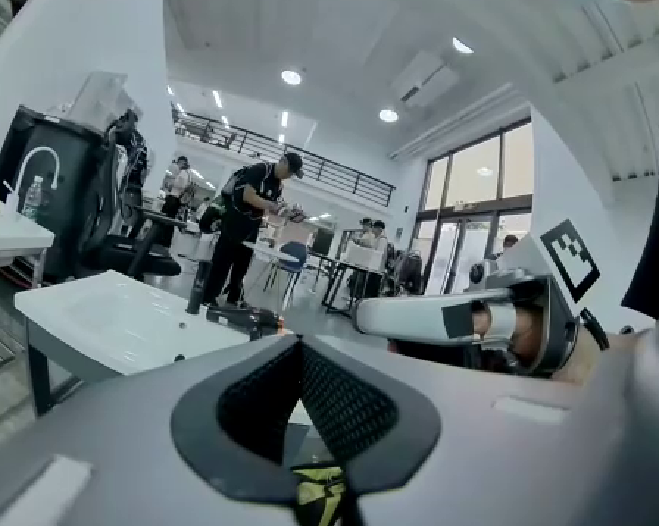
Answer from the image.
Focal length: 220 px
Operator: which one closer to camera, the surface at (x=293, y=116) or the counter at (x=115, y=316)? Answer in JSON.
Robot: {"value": "counter at (x=115, y=316)"}
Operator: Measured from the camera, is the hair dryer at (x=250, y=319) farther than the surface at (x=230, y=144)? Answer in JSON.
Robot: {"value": false}
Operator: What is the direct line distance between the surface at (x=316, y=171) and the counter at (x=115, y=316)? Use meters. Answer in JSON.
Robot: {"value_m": 6.19}
